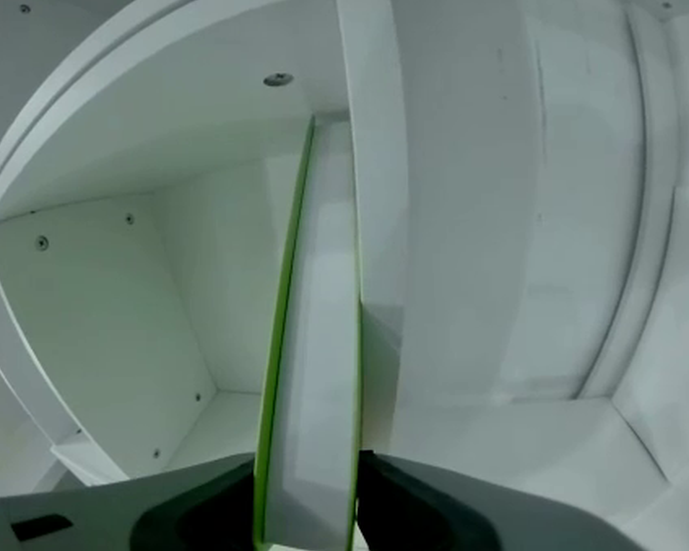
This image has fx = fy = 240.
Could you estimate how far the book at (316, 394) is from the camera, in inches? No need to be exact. The depth is 3 in.
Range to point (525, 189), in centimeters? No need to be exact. Somewhere near 28 cm.
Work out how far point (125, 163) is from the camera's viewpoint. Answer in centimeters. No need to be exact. It's roughly 15 cm from the lens.
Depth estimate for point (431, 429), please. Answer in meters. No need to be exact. 0.33 m.
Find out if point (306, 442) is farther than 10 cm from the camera No.
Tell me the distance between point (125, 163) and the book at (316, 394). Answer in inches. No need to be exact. I get 9 in.
